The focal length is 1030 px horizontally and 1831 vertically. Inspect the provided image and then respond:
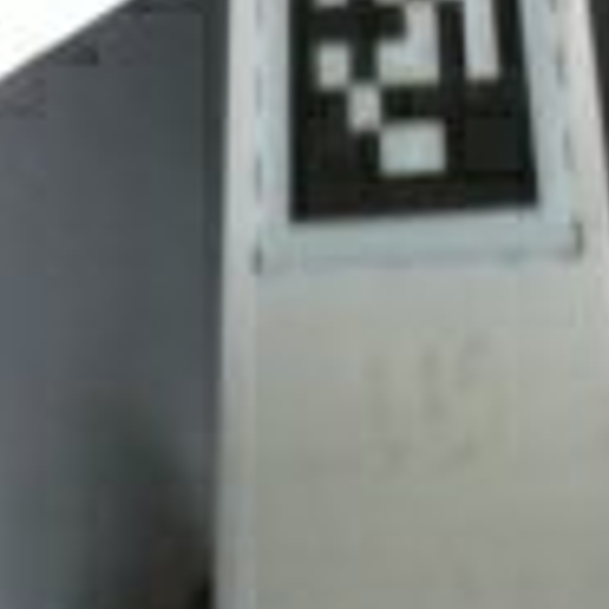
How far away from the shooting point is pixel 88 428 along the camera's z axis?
1.138 feet

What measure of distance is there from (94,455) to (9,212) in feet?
0.265

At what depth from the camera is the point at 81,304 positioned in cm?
31.1

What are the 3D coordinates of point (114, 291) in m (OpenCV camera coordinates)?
(-0.055, -0.002, 0.308)

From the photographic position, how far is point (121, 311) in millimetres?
313

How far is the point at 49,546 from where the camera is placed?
0.388 metres

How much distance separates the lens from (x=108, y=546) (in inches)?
15.32

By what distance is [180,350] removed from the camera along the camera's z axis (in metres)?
0.323

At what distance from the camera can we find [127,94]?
264 mm

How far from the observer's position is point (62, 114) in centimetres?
26.8

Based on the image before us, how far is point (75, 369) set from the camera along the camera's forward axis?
0.329 meters

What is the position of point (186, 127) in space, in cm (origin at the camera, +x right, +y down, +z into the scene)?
(-3.1, -2.6, 27.0)

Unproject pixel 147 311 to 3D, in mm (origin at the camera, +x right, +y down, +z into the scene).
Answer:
(-47, 1, 313)

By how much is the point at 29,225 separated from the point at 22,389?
0.052m

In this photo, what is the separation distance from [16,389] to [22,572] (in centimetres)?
7.8

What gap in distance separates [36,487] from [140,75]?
0.136m
